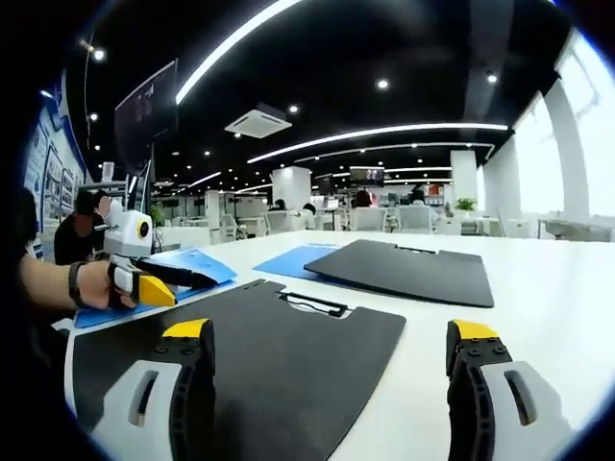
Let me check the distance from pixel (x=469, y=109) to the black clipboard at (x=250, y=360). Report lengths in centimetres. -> 441
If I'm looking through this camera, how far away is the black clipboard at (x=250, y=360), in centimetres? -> 14
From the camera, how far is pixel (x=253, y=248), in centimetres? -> 69
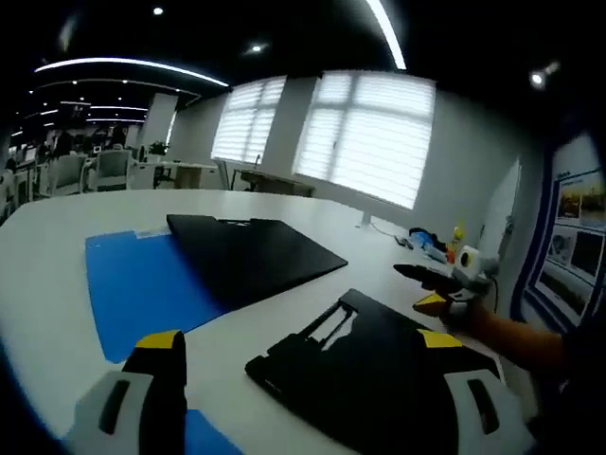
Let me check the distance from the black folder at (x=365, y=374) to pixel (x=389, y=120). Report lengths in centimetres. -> 259
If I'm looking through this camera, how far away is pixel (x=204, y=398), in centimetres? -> 10
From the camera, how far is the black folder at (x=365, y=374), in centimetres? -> 14
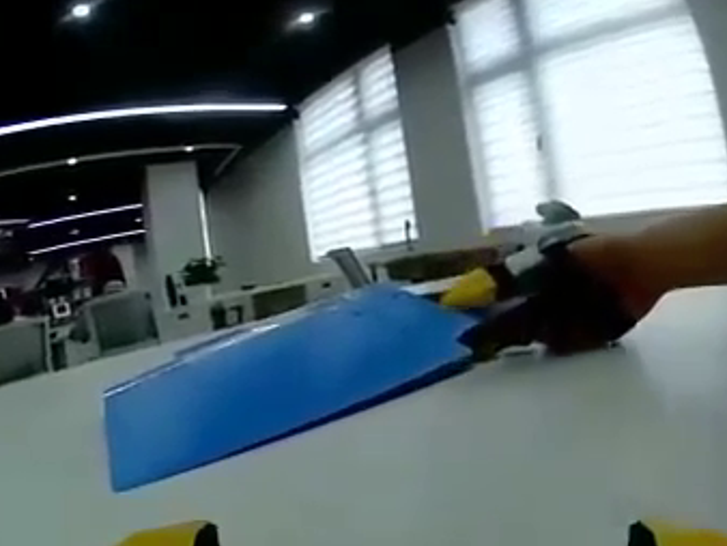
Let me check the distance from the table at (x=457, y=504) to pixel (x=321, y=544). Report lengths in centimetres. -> 6
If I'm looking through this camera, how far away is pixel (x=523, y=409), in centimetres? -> 27
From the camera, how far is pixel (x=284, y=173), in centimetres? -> 522
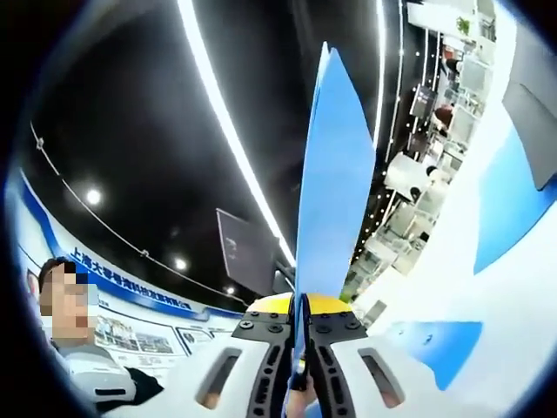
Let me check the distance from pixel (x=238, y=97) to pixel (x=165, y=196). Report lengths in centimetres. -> 143
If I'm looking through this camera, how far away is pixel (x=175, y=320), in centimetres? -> 155
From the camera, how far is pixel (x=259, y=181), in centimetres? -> 260
